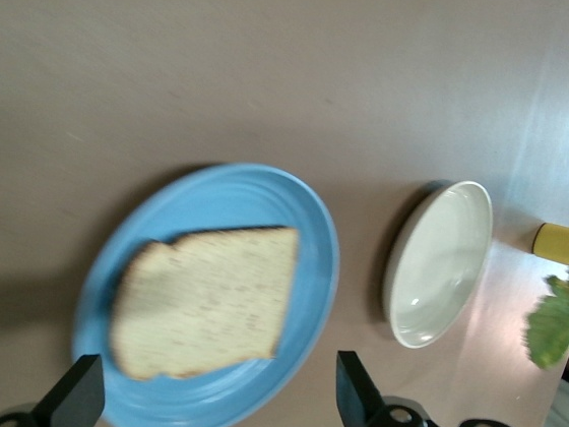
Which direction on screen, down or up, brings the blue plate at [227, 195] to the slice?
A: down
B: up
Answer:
A
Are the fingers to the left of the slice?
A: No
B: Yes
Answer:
A
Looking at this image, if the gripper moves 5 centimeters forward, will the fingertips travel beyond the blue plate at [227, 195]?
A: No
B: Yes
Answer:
A
